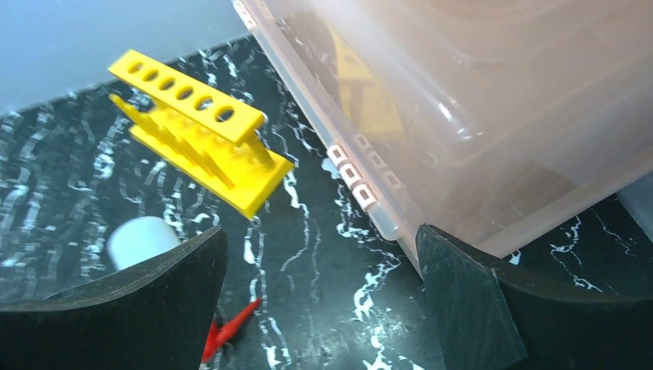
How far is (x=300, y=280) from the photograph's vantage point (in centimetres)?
31.7

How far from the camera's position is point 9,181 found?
1.532 ft

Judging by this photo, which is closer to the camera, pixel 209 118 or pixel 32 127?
pixel 209 118

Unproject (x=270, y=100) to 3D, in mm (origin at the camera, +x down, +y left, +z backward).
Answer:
(-117, 75, -445)

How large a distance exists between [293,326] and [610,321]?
27.8cm

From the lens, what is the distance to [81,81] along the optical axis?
1.753ft

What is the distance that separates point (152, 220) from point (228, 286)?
100 millimetres

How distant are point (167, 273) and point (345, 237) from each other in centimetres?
24.6

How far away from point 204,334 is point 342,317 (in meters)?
0.193

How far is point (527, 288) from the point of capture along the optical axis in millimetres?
72

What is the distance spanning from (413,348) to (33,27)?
623mm

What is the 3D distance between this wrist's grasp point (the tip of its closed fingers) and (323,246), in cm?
18.4

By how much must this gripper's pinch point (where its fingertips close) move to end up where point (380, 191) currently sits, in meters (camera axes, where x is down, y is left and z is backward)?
(-0.016, -0.042, -0.070)

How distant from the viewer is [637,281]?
0.265 meters

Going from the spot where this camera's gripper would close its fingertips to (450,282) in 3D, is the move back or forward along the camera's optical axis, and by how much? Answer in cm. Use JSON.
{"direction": "back", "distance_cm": 3.9}

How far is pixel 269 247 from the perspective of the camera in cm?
34.0

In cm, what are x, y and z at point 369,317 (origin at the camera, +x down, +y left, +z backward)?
(11.2, -3.7, -28.9)

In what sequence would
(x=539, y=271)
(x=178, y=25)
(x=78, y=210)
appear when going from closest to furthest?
(x=539, y=271)
(x=78, y=210)
(x=178, y=25)

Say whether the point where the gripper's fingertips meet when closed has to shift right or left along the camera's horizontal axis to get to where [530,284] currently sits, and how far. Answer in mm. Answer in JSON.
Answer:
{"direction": "right", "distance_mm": 54}

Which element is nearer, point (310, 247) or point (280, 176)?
point (310, 247)

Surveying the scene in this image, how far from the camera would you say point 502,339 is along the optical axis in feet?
0.257

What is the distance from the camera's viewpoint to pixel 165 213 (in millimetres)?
386

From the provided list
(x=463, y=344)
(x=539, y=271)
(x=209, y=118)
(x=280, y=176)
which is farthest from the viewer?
(x=280, y=176)

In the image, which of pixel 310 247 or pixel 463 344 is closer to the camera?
pixel 463 344

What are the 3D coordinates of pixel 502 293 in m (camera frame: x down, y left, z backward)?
(0.025, -0.041, -0.078)

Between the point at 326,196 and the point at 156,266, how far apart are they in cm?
26.5

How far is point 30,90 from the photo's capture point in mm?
530
